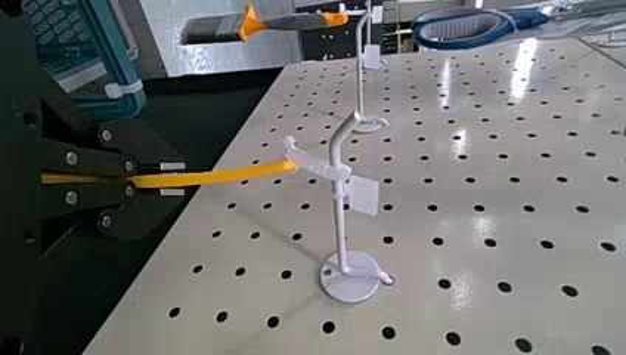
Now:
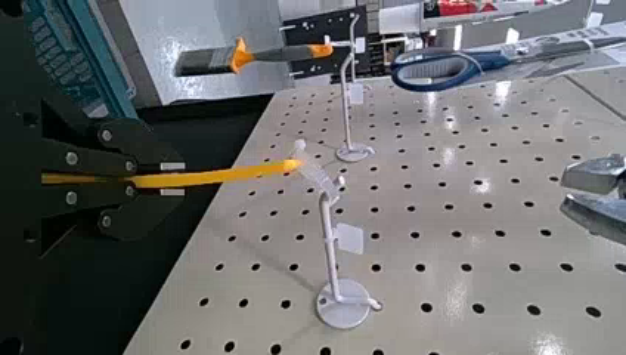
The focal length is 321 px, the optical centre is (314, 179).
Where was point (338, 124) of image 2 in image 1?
[351, 97]
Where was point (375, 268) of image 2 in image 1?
[387, 240]
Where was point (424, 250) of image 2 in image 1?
[442, 224]
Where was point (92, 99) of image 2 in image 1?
[91, 59]
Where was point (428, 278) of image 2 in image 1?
[447, 253]
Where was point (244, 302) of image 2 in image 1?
[241, 271]
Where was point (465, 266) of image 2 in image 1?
[489, 242]
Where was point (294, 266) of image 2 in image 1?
[297, 236]
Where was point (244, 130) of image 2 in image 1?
[251, 103]
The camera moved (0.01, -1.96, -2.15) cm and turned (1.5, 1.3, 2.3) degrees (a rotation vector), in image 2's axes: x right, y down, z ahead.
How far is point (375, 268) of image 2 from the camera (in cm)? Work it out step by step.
In image 1: (387, 240)
Lens distortion: small
Corrected for the turn = (387, 240) rotated by (-1.5, -1.3, -2.3) degrees = (382, 246)
Parallax in y = 246 - 268 = -22 px
Pixels from centre = 246 - 179 = 67 px
Depth = (focal length · move down - pixels from centre · move ahead) / parallax = (321 · (-1.96) - 67 · (-2.15)) / (-22) = (-629.16 - (-144.05)) / (-22) = -485.11 / (-22) = 22.1 cm
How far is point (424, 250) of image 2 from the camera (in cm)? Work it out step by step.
In image 1: (442, 224)
Lens distortion: small
Corrected for the turn = (442, 224) rotated by (-1.5, -1.3, -2.3) degrees = (436, 227)
Parallax in y = 227 - 250 = -23 px
Pixels from centre = 227 - 179 = 48 px
Depth = (focal length · move down - pixels from centre · move ahead) / parallax = (321 · (-1.96) - 48 · (-2.15)) / (-23) = (-629.16 - (-103.2)) / (-23) = -525.96 / (-23) = 22.9 cm
